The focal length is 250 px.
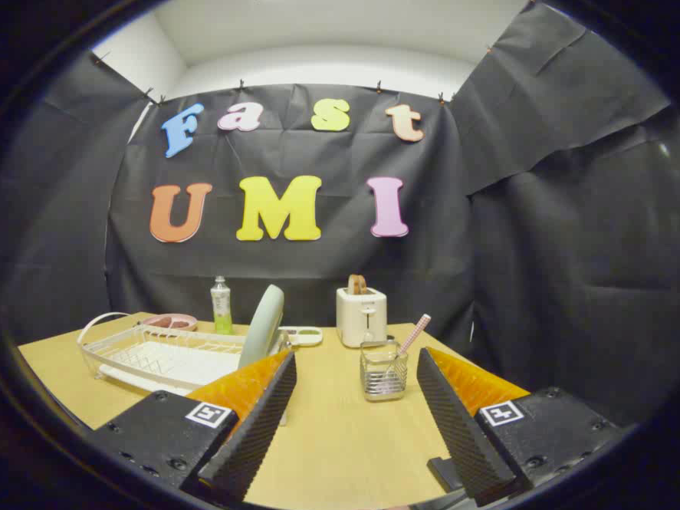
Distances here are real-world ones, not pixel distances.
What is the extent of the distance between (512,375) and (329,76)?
1.983 metres

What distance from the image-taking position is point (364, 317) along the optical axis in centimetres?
62.2

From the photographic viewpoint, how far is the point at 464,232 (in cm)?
105.8

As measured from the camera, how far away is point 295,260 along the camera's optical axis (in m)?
0.974

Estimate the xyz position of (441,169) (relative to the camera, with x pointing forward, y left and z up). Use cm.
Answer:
(108.3, -49.3, 48.7)

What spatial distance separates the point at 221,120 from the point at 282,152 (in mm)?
431

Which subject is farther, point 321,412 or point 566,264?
point 566,264

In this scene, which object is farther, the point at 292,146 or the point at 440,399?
the point at 292,146

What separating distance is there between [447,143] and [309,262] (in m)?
0.986

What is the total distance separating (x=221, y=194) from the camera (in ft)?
3.127

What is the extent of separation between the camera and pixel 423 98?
110.3 cm

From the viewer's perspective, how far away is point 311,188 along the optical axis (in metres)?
1.014

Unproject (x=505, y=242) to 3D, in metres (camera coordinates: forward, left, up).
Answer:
(0.838, -0.667, 0.059)

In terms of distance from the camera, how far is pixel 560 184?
516mm

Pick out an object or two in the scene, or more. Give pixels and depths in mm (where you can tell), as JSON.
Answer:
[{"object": "plate", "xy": [263, 325]}, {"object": "basket", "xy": [384, 373], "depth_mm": 341}, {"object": "rack", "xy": [160, 353]}, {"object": "table", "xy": [336, 441]}]

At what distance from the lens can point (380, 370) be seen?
1.123ft

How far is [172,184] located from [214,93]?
2.225ft

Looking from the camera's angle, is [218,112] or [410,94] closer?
[218,112]
